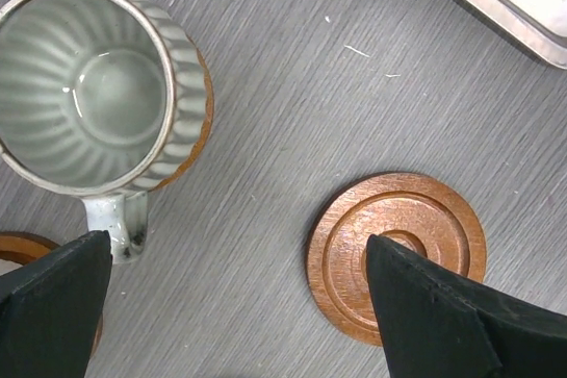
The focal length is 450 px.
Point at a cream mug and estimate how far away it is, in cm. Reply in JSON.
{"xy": [93, 84], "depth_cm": 25.9}
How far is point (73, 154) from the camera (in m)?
0.227
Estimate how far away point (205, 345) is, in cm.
29.1
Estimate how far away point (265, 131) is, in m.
0.271
